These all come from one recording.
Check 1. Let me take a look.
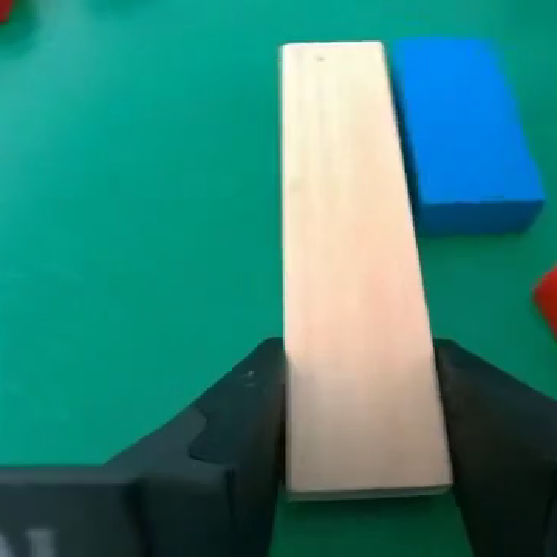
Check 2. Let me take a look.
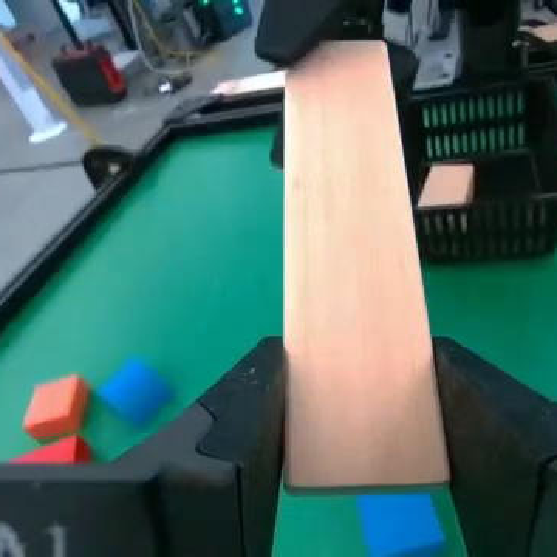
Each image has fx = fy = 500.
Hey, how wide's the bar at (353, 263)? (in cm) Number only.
2.9
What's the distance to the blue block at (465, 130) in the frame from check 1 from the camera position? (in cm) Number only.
12.4
